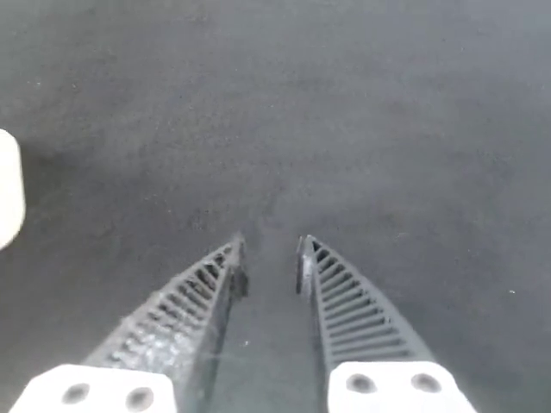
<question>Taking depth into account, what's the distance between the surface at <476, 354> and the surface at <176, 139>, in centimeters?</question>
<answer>I get 16.7 centimeters.</answer>
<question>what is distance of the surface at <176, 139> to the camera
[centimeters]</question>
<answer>Its depth is about 20.3 centimeters.</answer>
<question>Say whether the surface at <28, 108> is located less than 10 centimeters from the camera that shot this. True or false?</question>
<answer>False.</answer>
